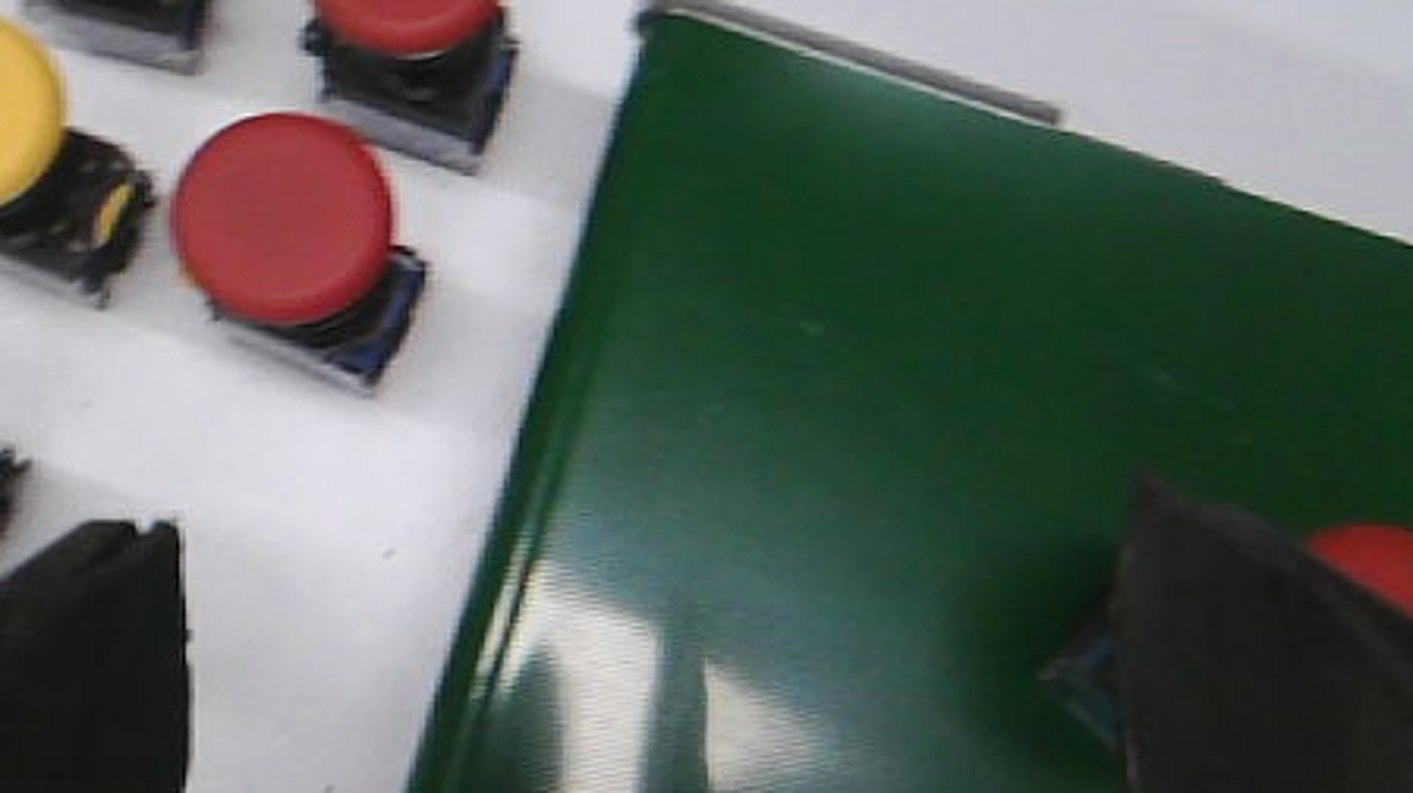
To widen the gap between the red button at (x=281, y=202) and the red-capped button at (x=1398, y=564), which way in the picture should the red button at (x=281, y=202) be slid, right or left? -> Left.
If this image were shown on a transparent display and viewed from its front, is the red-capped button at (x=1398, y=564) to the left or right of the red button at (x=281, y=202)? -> Right.
